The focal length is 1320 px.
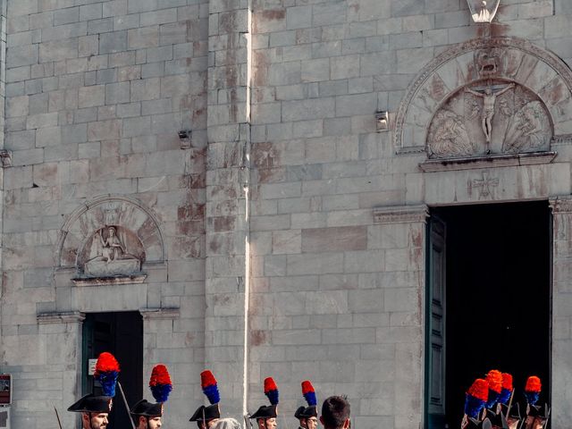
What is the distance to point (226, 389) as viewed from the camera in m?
20.6

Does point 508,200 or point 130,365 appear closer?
point 508,200

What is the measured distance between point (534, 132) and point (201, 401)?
6687 millimetres

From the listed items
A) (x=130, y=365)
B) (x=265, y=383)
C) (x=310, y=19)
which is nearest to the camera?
(x=265, y=383)

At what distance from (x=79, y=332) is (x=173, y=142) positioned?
11.8 feet

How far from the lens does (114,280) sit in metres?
22.1

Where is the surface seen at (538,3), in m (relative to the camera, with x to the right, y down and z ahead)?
(3.70, -3.10, 19.41)

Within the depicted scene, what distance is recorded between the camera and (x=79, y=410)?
11.3 metres

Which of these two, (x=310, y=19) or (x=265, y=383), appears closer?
(x=265, y=383)

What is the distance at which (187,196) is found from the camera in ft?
71.3

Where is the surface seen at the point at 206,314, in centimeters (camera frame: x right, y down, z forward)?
(-125, 158, 2098)

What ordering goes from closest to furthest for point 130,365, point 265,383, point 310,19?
point 265,383 → point 310,19 → point 130,365

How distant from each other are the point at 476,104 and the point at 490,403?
6933 millimetres

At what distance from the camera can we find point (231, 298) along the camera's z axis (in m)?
20.8

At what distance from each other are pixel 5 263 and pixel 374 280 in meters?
6.98

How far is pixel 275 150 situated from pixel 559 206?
185 inches

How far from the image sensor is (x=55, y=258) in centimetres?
2270

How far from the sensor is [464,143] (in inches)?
777

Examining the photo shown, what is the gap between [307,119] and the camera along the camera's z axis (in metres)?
20.8

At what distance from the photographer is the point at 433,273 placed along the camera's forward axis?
20234 mm

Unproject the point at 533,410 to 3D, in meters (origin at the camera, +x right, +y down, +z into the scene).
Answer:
(3.03, 2.40, 16.20)

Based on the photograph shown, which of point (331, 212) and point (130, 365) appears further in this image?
point (130, 365)

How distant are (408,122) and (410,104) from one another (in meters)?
0.29
